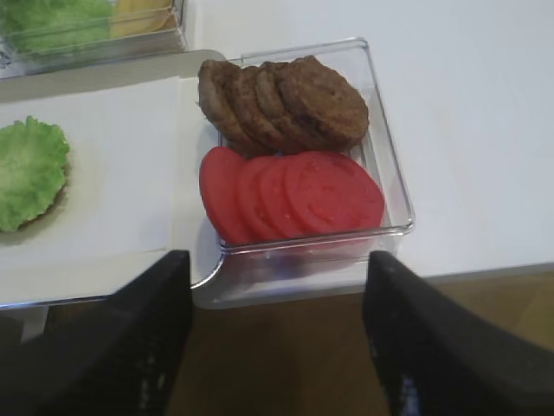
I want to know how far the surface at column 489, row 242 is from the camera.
It's 12.3 inches away.
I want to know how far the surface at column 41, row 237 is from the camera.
It's 14.1 inches away.
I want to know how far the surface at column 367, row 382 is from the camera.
It's 40.7 inches away.
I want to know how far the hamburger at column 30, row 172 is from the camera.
It's 14.7 inches away.
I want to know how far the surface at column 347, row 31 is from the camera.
It's 17.9 inches away.
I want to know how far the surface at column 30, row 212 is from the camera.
It's 13.8 inches away.
